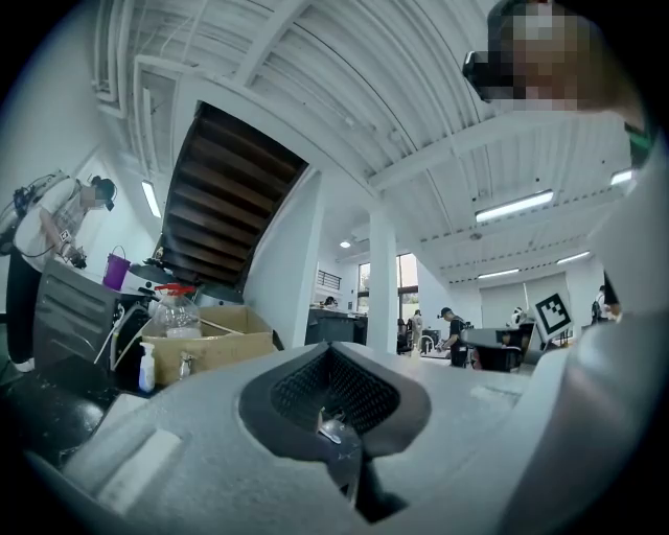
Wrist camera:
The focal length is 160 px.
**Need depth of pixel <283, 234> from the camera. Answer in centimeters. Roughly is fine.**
177 centimeters

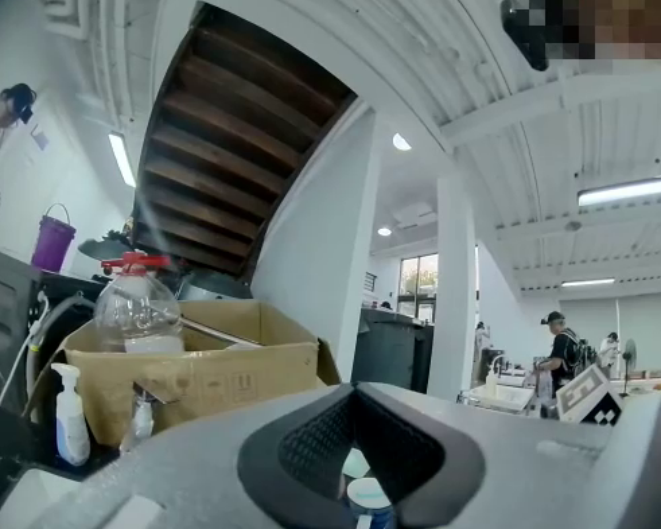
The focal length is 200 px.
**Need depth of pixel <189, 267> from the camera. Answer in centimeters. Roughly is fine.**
203 centimeters

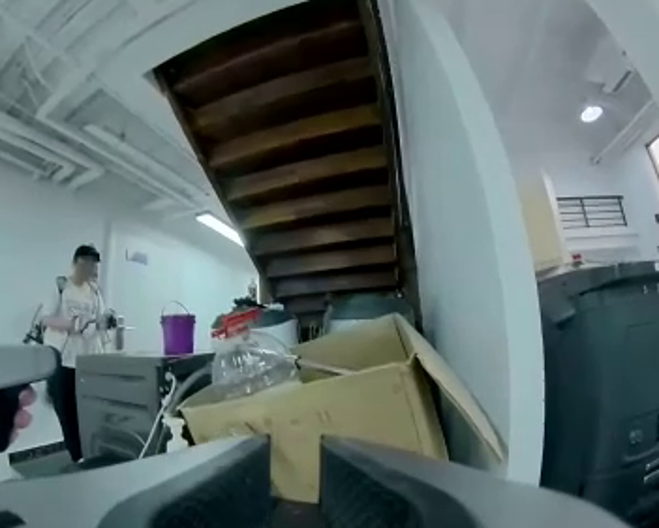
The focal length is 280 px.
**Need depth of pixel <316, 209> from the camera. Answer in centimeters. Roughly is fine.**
211 centimeters

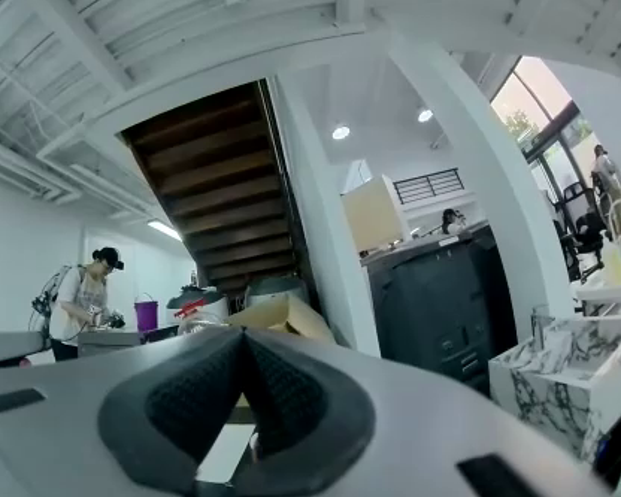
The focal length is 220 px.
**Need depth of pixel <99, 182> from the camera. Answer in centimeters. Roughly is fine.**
161 centimeters

